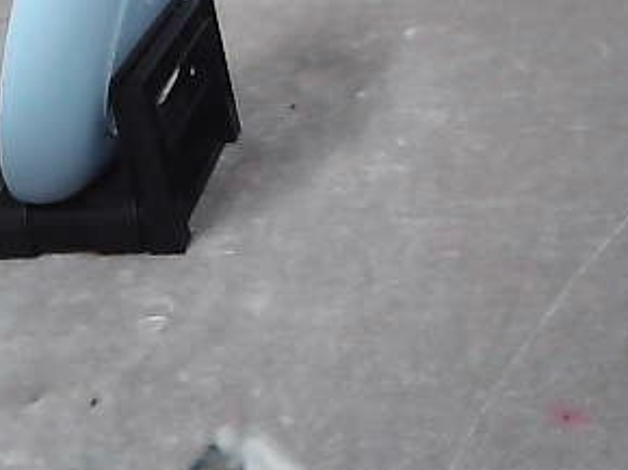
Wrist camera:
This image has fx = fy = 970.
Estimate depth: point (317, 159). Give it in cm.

Around 46.8 cm.

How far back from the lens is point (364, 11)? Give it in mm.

About 623 mm from the camera.

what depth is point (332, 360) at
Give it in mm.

Approximately 337 mm.

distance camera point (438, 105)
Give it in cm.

49.6 cm.

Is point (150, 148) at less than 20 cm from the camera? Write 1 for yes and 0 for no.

0

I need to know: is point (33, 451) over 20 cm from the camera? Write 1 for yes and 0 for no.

1

